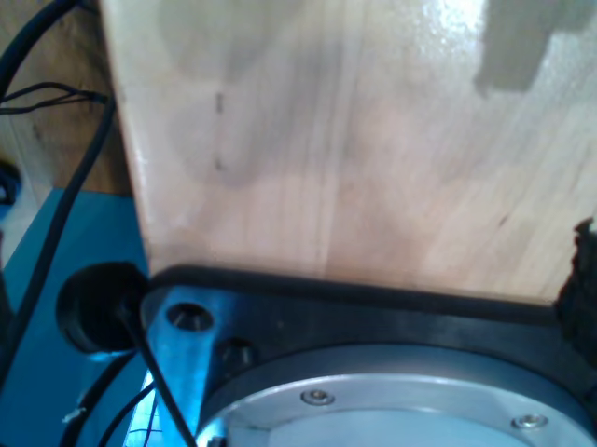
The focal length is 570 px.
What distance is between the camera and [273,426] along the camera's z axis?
0.151 metres

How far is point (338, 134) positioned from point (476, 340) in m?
0.064

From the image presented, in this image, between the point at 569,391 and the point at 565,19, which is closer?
the point at 565,19

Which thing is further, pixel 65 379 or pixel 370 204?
pixel 65 379

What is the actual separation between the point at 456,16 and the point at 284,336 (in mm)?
85

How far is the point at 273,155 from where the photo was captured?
0.366ft

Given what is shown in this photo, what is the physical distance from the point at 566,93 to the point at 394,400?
0.082 m

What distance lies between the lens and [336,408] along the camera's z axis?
0.144m

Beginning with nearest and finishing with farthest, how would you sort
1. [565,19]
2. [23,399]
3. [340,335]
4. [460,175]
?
[565,19]
[460,175]
[340,335]
[23,399]

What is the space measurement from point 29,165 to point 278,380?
130.1 centimetres

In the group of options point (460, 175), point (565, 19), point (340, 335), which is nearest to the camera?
point (565, 19)

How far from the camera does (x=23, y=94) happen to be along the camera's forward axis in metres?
1.149

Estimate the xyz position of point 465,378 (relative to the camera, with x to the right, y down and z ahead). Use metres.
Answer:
(0.039, 0.035, 0.133)

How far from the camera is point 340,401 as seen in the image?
0.469 feet

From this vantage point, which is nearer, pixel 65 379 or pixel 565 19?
pixel 565 19

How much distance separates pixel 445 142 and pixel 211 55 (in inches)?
1.78

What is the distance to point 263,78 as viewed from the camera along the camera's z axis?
0.100 m

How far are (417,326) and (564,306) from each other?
0.112 feet

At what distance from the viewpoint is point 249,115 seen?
10.6 centimetres

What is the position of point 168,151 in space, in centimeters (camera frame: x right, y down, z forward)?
(-2.5, -1.5, 11.3)

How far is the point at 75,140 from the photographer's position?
4.000ft

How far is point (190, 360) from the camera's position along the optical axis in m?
0.154

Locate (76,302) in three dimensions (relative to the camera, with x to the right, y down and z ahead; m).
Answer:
(-0.055, 0.019, 0.144)
